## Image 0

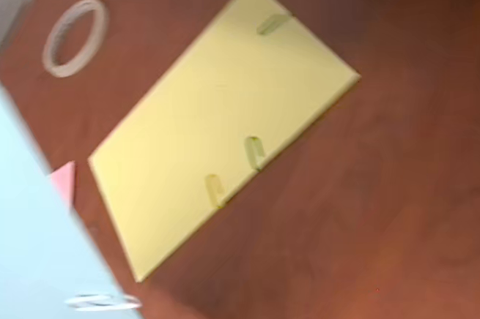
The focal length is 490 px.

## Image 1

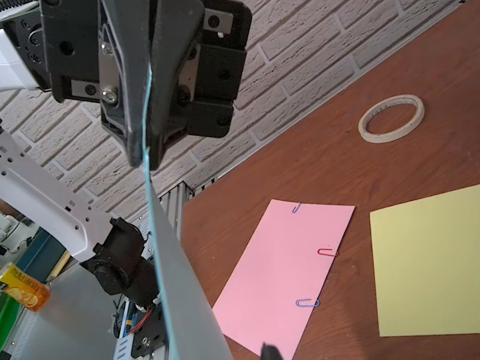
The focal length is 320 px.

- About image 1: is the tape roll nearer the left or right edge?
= right
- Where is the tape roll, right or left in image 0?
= left
